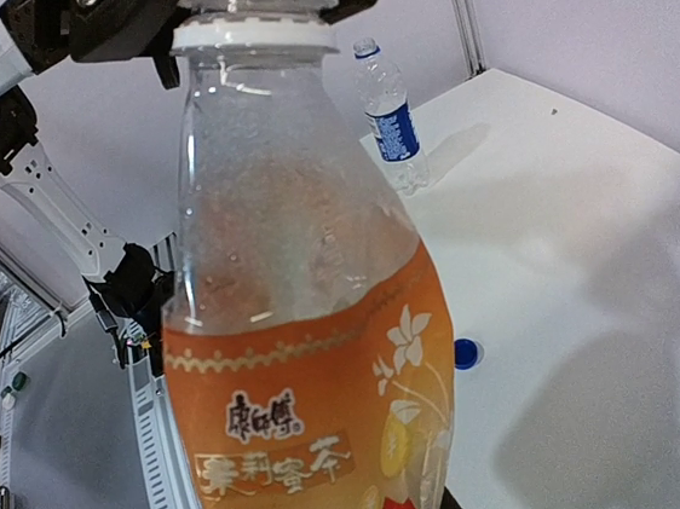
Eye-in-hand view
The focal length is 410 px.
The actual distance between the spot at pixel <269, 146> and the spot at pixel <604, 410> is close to 390 mm.
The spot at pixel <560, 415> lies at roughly 325 mm from the camera.
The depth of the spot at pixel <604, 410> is 309 mm.
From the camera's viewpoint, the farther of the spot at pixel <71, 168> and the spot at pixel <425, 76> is the spot at pixel <425, 76>.
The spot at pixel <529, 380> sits 360 mm from the camera.
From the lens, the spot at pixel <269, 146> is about 63 mm away.
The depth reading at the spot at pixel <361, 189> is 68 mm.
